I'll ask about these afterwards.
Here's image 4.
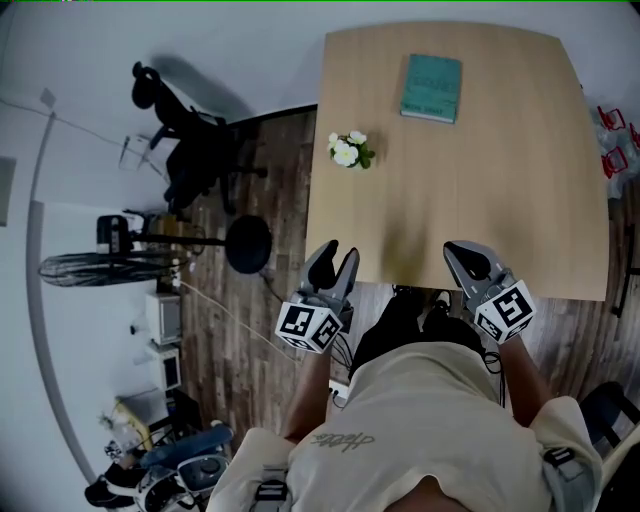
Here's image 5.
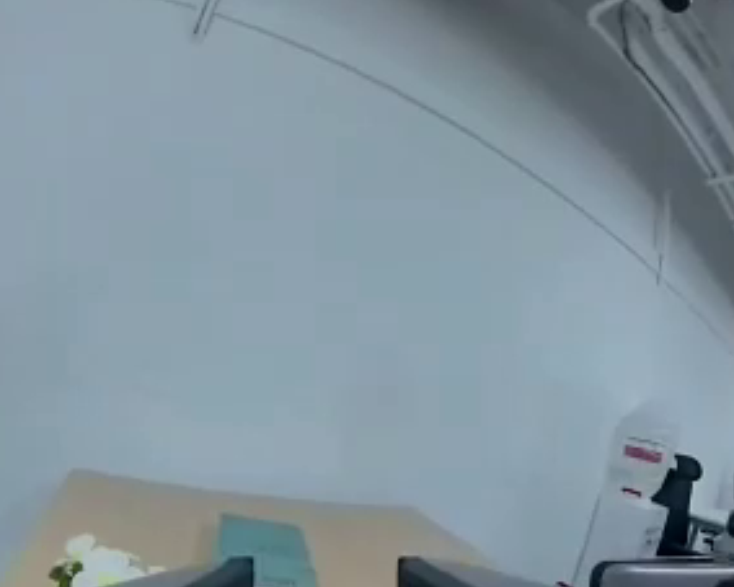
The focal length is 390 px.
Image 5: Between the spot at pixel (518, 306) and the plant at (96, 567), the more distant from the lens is the spot at pixel (518, 306).
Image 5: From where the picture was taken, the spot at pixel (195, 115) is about 40 inches away.
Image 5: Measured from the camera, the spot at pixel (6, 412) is 27 inches away.
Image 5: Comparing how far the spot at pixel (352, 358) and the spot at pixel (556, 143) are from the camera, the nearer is the spot at pixel (352, 358).
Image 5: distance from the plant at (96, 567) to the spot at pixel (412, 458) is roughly 42 inches
